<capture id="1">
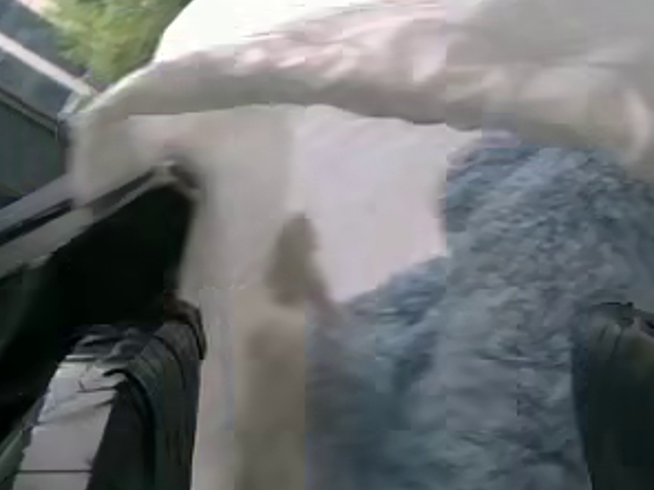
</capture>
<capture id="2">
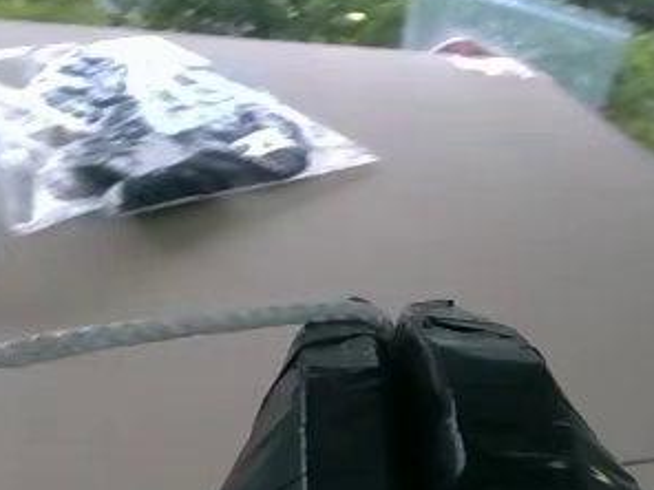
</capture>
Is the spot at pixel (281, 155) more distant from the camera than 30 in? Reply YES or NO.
NO

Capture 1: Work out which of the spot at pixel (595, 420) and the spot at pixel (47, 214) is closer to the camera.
spot at pixel (595, 420)

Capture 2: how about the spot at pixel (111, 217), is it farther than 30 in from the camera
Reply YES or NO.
NO

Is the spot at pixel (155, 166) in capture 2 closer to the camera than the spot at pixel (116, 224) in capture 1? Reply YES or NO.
NO

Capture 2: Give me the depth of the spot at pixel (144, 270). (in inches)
13.2

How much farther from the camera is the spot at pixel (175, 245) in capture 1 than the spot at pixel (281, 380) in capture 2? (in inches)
1.9

